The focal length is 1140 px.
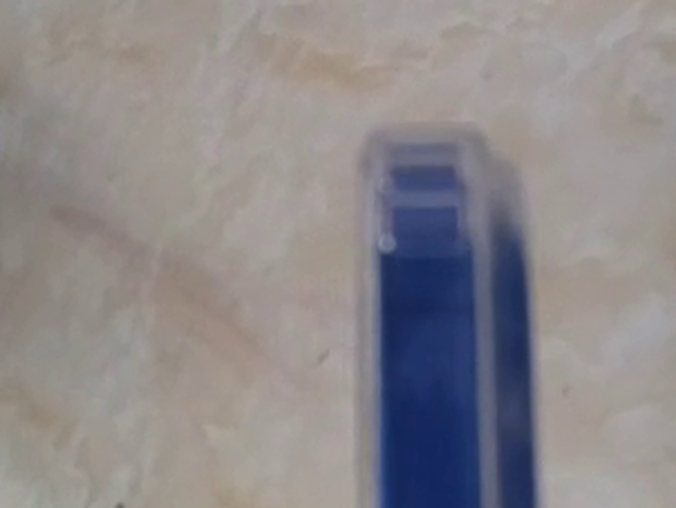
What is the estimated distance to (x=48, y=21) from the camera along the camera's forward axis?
18.05 inches

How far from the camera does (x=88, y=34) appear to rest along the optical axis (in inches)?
17.13

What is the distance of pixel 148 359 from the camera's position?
349 mm

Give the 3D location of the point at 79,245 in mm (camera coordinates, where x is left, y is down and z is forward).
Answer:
(89, -3, 391)

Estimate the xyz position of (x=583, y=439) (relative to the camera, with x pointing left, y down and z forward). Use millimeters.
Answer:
(-55, 42, 253)

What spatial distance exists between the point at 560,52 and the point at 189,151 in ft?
0.441

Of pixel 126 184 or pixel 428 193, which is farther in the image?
pixel 126 184

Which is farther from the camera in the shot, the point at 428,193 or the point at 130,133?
the point at 130,133

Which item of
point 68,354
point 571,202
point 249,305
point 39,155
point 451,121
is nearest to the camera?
point 571,202

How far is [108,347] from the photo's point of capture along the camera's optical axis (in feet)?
1.188

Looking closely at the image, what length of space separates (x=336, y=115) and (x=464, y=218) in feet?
0.833

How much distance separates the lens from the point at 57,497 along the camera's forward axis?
353 millimetres

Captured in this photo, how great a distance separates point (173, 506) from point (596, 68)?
168 millimetres

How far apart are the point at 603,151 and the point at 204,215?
13.4 centimetres

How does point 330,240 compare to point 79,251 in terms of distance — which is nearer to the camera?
point 330,240

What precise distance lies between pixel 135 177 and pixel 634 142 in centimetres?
18.1

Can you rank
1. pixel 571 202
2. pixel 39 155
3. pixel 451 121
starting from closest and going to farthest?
pixel 571 202 → pixel 451 121 → pixel 39 155

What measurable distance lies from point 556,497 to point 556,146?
0.290 feet

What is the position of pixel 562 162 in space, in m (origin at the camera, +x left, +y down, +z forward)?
(-0.056, -0.023, 0.282)

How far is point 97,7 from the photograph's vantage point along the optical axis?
1.436 feet

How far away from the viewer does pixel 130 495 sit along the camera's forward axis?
334 millimetres

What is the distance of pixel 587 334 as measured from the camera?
26.1 cm

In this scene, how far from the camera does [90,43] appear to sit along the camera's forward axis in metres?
0.432
